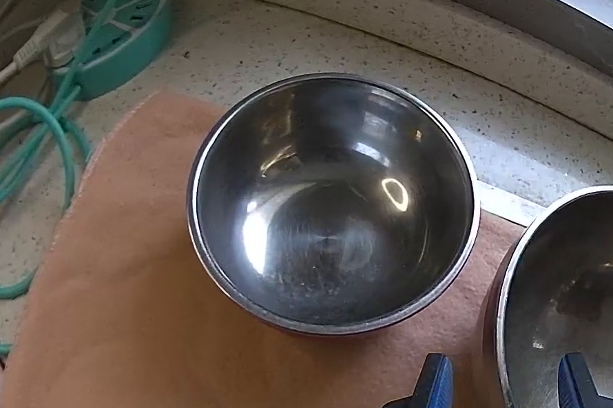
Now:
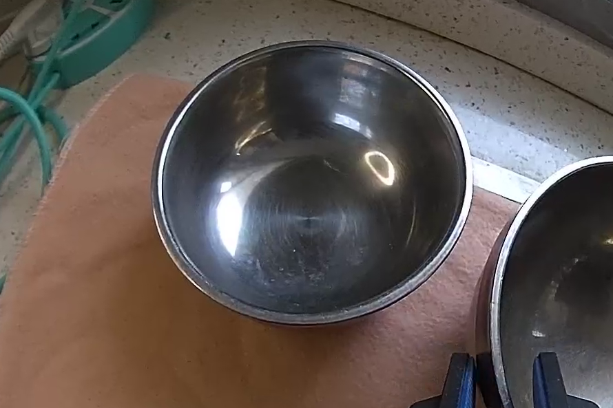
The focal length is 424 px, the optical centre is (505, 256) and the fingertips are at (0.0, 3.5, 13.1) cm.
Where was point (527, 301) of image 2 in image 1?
[528, 317]
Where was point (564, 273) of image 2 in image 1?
[562, 292]
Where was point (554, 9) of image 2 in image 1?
[556, 38]
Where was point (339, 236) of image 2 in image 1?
[356, 255]
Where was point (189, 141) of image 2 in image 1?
[220, 161]
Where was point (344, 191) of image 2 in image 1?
[362, 214]
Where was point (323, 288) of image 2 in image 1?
[340, 302]
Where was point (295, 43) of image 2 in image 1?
[318, 75]
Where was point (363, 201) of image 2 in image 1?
[379, 223]
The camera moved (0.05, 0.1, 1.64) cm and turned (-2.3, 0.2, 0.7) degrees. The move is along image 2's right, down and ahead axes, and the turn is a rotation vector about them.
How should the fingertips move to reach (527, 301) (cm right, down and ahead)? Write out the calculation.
Match in image 1: (528, 317)
Lens distortion: small
Corrected for the turn = (528, 317) rotated by (2.3, -0.2, -0.7) degrees = (527, 299)
Disparity in y = 299 − 301 = -2 px, too small to triangulate
Depth by eye ≈ 16.2 cm
Right of the camera = (x − centre x) × depth / focal length = (527 − 505) × 16.2 / 424 = 0.8 cm
Down from the camera = (y − centre y) × depth / focal length = (301 − 256) × 16.2 / 424 = 1.7 cm
From the fingertips = (right, down, depth) − fingertips = (0.8, 1.7, 16.2) − (0.0, 3.5, 13.1) = (0.8, -1.8, 3.1) cm
Would the fingertips close on that exact spot? no
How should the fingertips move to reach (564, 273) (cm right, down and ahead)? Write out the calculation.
Match in image 1: (562, 292)
Lens distortion: small
Corrected for the turn = (562, 292) rotated by (2.3, -0.2, -0.7) degrees = (561, 274)
Disparity in x = 561 − 564 = -3 px, too small to triangulate
Depth by eye ≈ 17.4 cm
Right of the camera = (x − centre x) × depth / focal length = (564 − 505) × 17.4 / 424 = 2.4 cm
Down from the camera = (y − centre y) × depth / focal length = (273 − 256) × 17.4 / 424 = 0.7 cm
From the fingertips = (right, down, depth) − fingertips = (2.4, 0.7, 17.4) − (0.0, 3.5, 13.1) = (2.4, -2.8, 4.3) cm
Would the fingertips close on that exact spot? no
